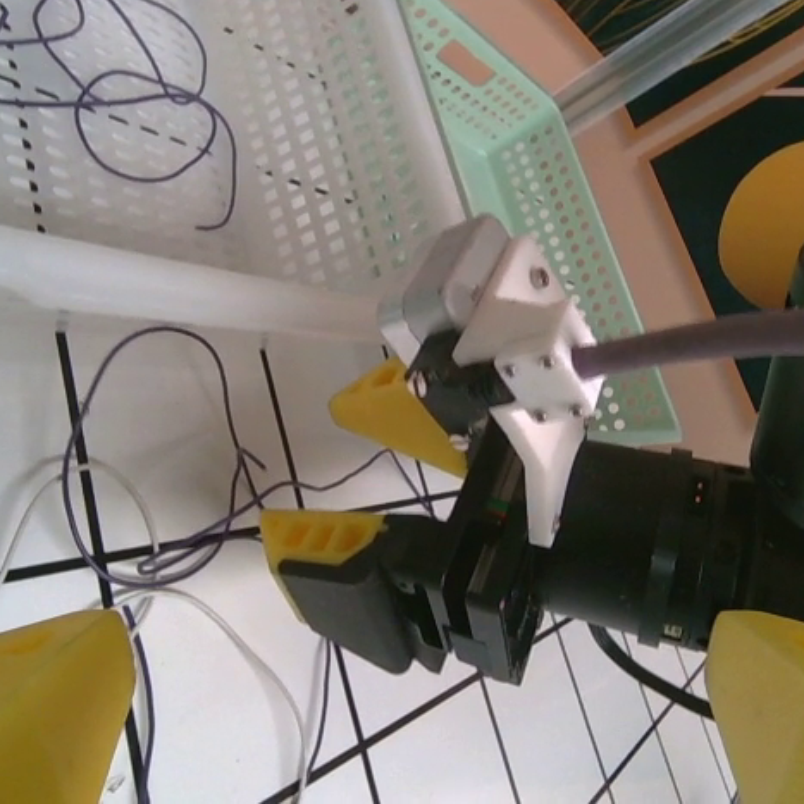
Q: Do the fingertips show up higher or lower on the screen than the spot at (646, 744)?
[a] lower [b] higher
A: [b]
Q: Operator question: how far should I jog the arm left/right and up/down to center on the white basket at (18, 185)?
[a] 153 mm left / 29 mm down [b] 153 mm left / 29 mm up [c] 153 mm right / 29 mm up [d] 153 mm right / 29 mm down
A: [b]
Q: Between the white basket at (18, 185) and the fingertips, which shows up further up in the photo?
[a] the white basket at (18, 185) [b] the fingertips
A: [a]
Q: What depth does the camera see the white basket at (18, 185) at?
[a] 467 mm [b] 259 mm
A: [b]
